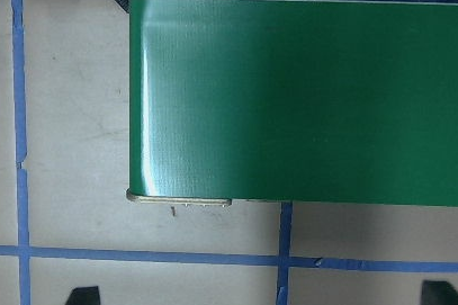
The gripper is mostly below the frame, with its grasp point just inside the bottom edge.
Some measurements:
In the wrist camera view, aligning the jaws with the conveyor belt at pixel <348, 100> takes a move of 82mm right and 38mm up.
